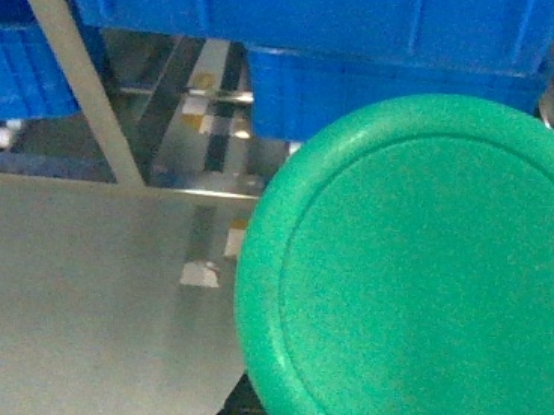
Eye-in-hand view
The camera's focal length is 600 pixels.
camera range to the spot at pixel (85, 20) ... 16.1 inches
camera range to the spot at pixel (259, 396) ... 2.6 inches
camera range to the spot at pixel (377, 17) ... 14.1 inches
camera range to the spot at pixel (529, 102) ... 31.0 inches
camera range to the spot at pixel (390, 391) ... 2.5 inches
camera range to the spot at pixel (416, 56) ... 14.8 inches
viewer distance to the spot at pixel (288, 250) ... 2.6 inches
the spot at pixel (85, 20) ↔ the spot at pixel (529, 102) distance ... 24.0 inches
